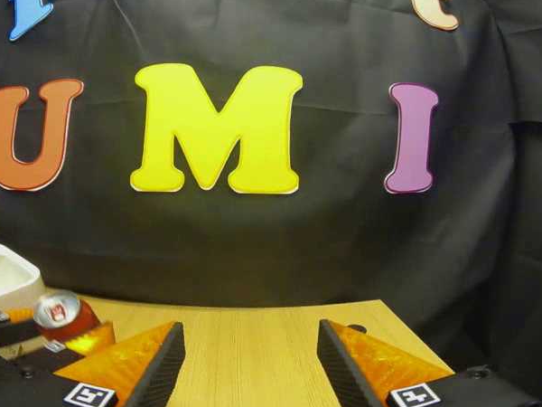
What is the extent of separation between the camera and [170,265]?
606 millimetres

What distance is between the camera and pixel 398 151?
0.636 m

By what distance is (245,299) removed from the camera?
0.667 m

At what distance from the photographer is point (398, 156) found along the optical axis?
637mm

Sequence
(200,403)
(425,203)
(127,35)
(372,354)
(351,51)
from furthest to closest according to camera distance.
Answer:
(425,203), (351,51), (127,35), (200,403), (372,354)

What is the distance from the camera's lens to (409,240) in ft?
2.287

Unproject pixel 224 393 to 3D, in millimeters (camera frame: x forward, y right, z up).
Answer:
(390, -73, -368)

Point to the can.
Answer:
(62, 315)

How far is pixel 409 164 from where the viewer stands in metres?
0.646

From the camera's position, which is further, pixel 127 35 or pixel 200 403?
pixel 127 35

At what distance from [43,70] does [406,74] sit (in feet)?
2.965

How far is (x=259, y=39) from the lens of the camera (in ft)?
1.775

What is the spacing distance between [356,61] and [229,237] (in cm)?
54.0

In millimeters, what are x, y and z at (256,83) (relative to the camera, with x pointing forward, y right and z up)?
(555, -26, 282)

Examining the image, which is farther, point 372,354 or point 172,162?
point 172,162

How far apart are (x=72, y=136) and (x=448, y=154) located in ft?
3.001

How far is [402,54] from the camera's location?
1.939 feet

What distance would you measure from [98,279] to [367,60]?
0.874 m
